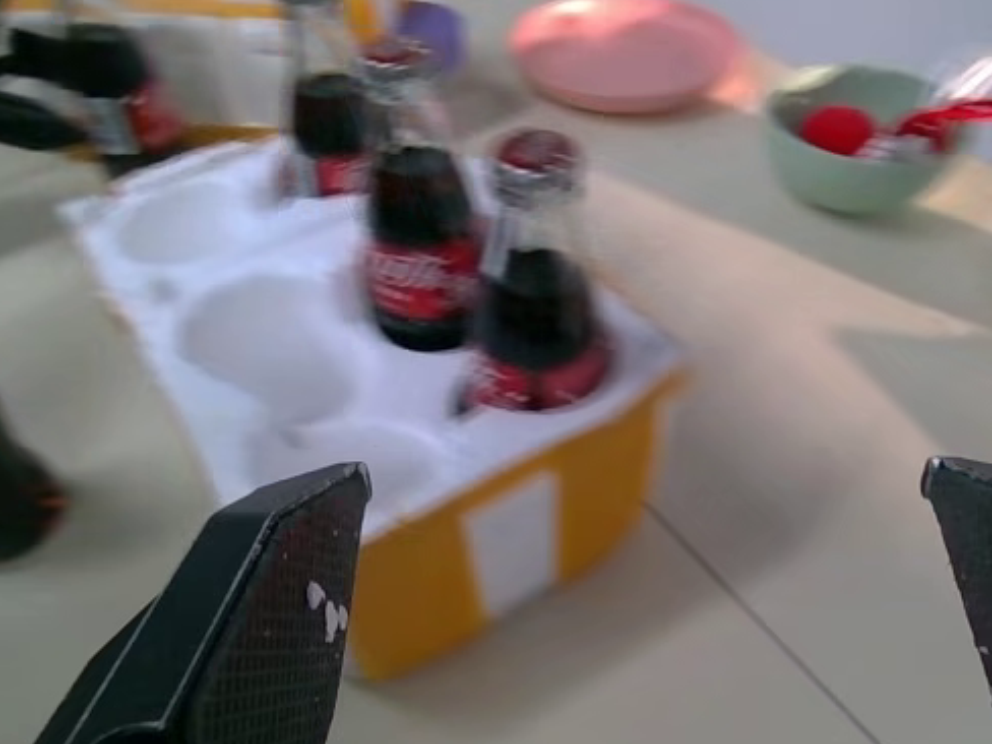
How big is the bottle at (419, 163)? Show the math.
Physical size ≈ 12.1 cm
Endpoints: (418, 43), (421, 350)
Size in pixels = √((421 − 418)² + (350 − 43)²) = 307 px
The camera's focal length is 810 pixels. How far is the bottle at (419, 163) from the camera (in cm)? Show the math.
Distance from the camera = focal length × physical size / size in pixels = 810 × 12.1 / 307 = 31.9 cm
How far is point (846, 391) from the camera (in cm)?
43.2
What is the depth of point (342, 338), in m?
0.354
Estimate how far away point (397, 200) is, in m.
0.315
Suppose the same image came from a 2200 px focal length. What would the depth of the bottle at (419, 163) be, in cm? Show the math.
Distance from the camera = focal length × physical size / size in pixels = 2200 × 12.1 / 307 = 86.7 cm
